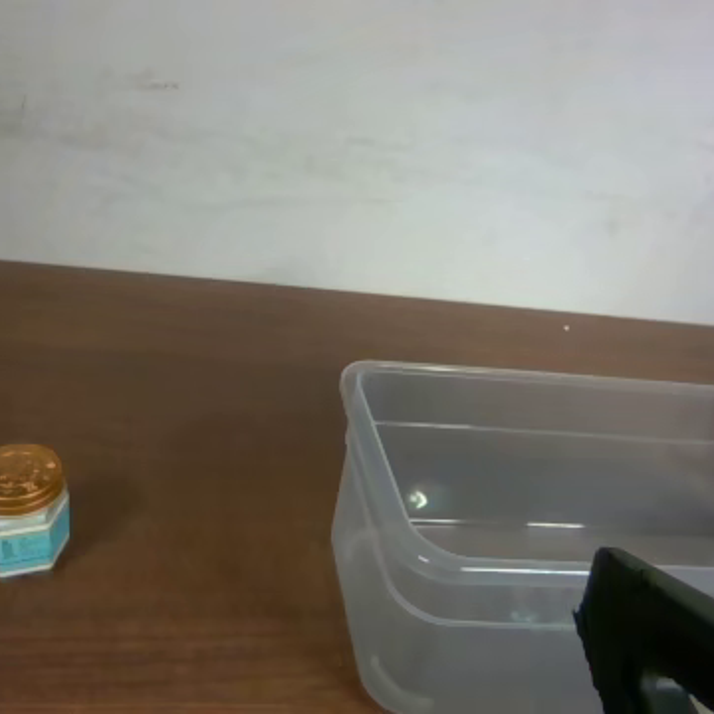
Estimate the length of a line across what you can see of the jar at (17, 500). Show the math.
Physical size ≈ 5.8 cm
Edge pixels: (17, 445), (17, 574)
Size in pixels = 574 − 445 = 129 px
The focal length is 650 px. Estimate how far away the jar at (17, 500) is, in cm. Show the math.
Distance = focal length × physical size ÷ size in pixels = 650 × 5.8 ÷ 129 = 29.2 cm
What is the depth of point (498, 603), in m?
0.220
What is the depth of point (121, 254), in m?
0.610
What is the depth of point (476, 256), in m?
0.647
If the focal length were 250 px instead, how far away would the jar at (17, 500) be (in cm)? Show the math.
Distance = focal length × physical size ÷ size in pixels = 250 × 5.8 ÷ 129 = 11.2 cm
